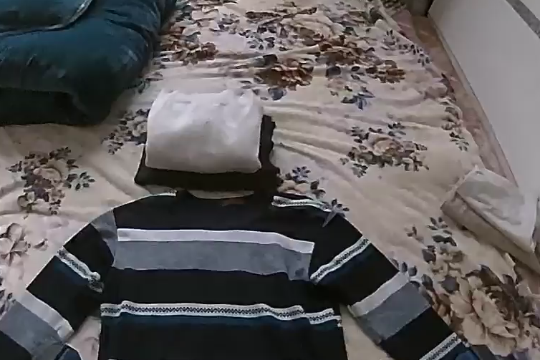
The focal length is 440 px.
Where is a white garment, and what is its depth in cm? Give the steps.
Location: (204, 139)
Opposite edges: (147, 131), (260, 131)
Size in pixels = 260 - 147 = 113 px
True size ≈ 25.5 cm
Distance = focal length · true size / size in pixels = 440 · 25.5 / 113 = 99.3 cm
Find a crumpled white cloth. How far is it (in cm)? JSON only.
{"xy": [501, 215], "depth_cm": 92.4}
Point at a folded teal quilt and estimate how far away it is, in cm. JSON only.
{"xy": [36, 43], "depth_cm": 96.9}
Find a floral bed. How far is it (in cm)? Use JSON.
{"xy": [365, 86], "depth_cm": 124.5}
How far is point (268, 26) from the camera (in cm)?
142.2
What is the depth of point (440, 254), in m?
0.903
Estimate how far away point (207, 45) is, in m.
1.321
